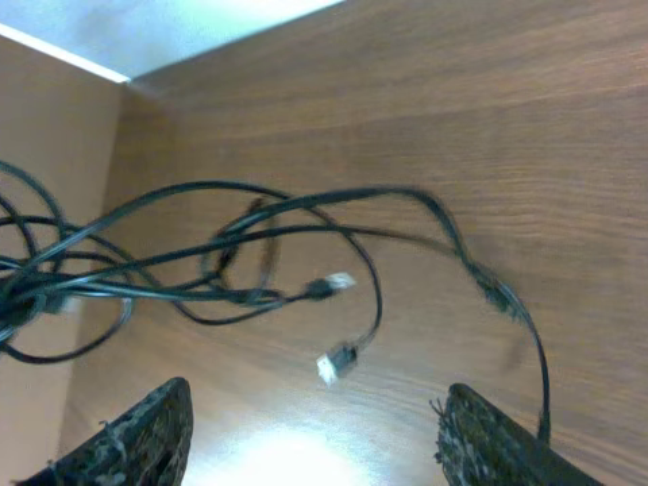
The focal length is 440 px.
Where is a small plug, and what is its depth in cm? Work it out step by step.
Location: (339, 359)
Edge pixels: (320, 375), (356, 347)
Size in pixels = √((356 - 320)² + (375 - 347)²) = 46 px
Real size ≈ 4.5 cm
Depth = focal length × real size / size in pixels = 440 × 4.5 / 46 = 43.0 cm
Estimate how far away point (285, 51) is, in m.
0.555
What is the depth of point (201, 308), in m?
0.590
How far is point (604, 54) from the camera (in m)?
0.311
